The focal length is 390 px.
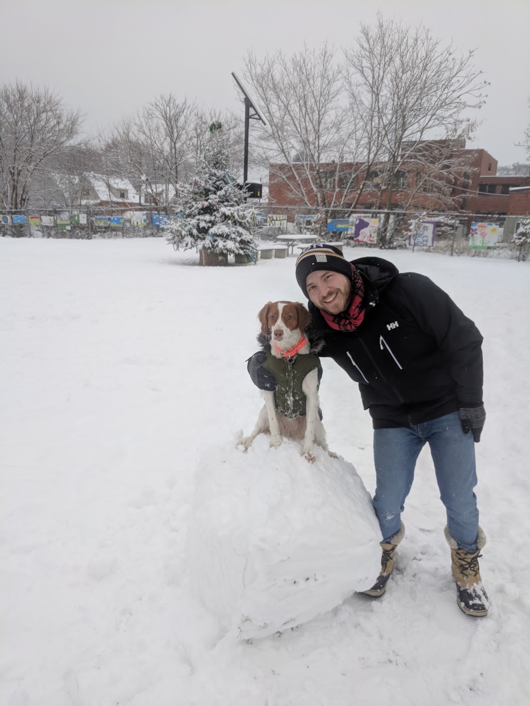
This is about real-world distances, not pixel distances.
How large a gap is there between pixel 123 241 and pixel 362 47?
1465cm

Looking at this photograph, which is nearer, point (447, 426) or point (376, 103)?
point (447, 426)

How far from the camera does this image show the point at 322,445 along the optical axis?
2.38 meters

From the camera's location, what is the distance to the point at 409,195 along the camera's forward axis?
2197 centimetres

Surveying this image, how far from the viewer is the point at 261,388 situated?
7.33 feet

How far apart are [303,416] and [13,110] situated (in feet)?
100

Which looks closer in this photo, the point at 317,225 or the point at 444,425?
the point at 444,425

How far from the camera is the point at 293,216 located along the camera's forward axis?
2322 cm

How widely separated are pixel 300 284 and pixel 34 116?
30.0 m

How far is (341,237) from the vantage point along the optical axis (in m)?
18.4

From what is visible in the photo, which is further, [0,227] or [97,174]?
[97,174]

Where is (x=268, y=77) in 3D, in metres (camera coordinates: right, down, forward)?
(0.20, -13.91, 19.78)

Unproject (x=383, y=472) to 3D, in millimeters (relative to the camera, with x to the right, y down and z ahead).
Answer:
(653, 663, 2162)

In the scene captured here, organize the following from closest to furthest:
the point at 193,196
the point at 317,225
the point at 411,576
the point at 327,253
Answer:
the point at 327,253
the point at 411,576
the point at 193,196
the point at 317,225

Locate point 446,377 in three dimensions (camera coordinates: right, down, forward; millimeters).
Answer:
(941, 129, 2025)

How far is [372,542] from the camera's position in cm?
194

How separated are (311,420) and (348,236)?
1793cm

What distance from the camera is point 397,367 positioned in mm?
2047

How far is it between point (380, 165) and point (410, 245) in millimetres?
5551

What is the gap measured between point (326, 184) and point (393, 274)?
22.4 metres

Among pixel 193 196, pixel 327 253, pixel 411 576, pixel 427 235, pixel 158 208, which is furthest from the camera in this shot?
pixel 158 208

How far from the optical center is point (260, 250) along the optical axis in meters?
14.7

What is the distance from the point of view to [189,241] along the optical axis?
12969 mm
